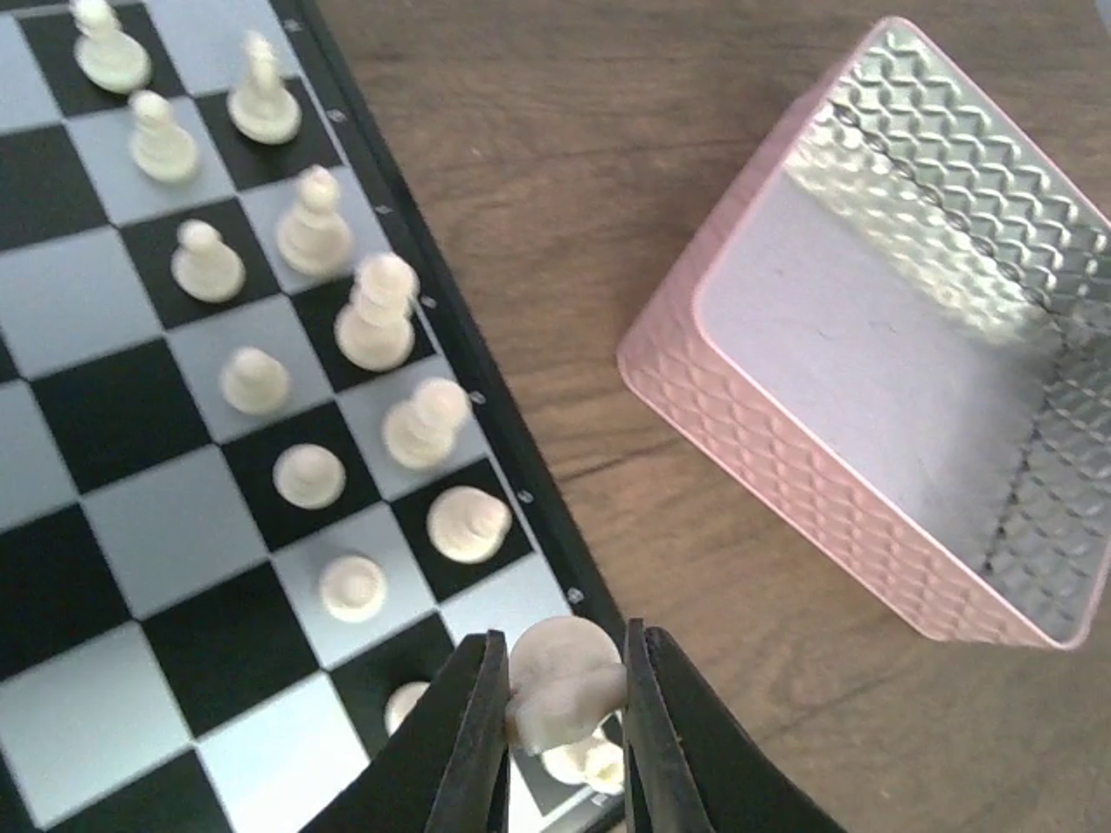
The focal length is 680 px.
The estimated depth of the white pawn at (164, 148) from the camera is 17.6 centimetres.
The whitish pawn at (252, 377) is approximately 1.8 centimetres in width.
The white pawn at (164, 148) and the board at (186, 693) are 13.7 centimetres apart.
A straight line from the pink tray at (877, 330) to the whitish pawn at (252, 377) would be 23.6 centimetres long.
